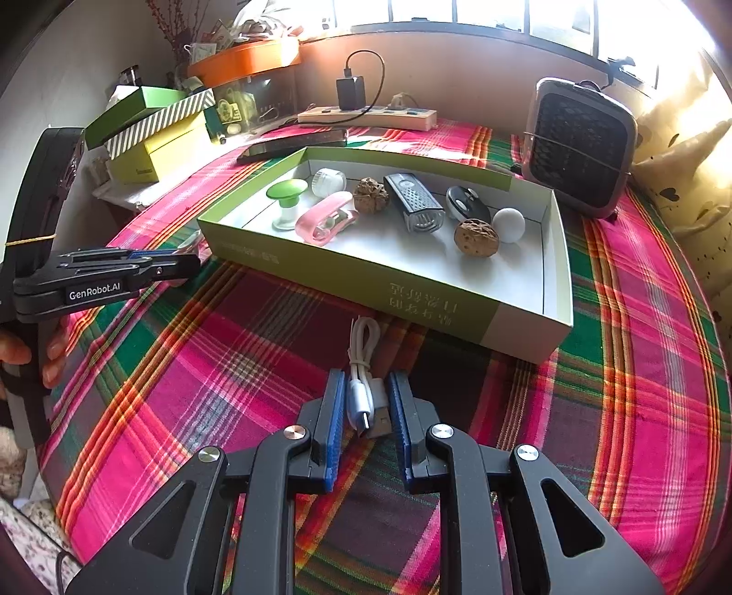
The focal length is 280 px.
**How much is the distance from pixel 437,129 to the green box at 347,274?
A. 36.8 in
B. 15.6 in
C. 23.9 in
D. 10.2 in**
B

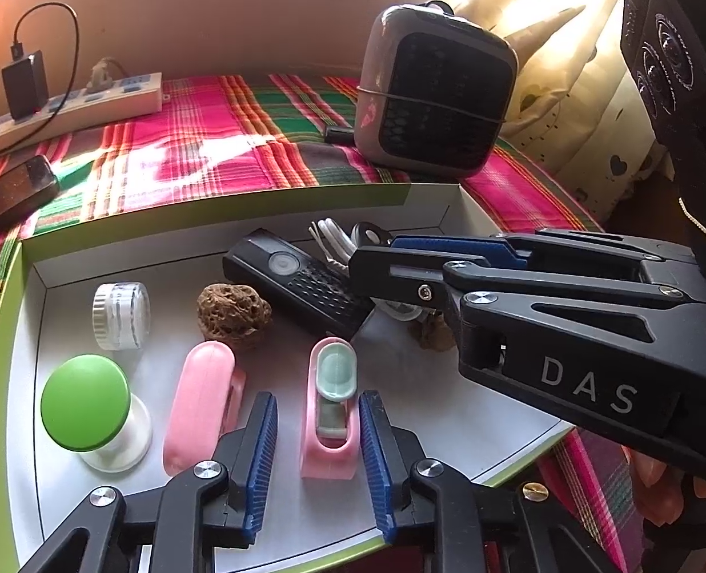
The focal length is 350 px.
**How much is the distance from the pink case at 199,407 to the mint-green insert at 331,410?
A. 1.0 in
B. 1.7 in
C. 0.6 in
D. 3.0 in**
B

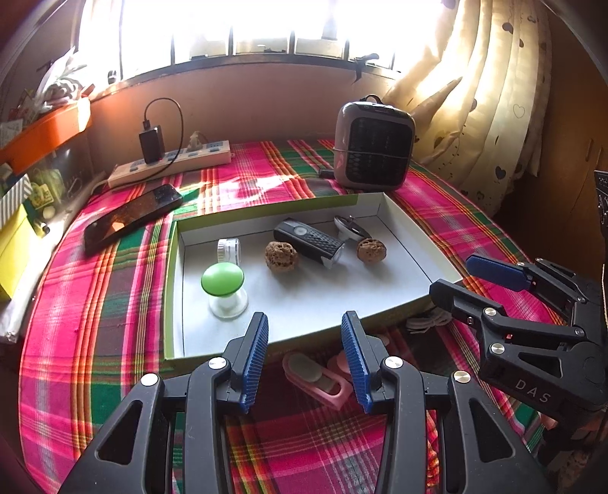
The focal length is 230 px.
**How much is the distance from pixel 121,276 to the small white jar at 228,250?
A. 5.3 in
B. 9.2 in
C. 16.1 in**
A

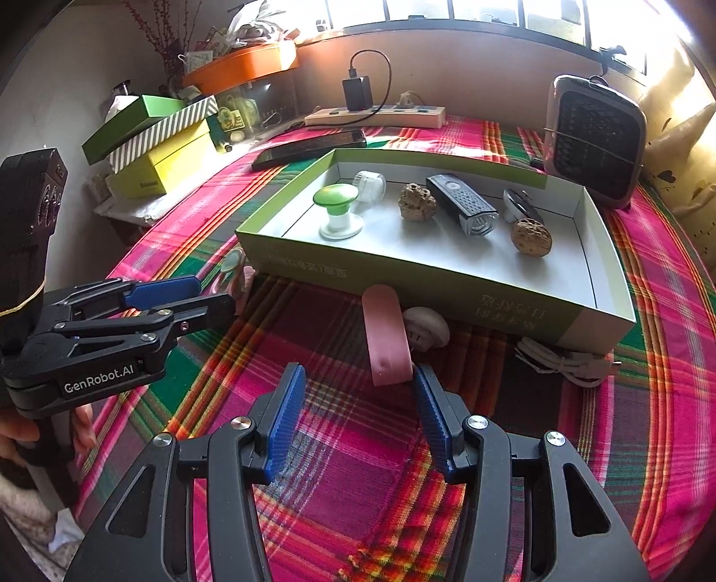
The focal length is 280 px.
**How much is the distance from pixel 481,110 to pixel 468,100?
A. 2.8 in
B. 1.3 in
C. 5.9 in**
B

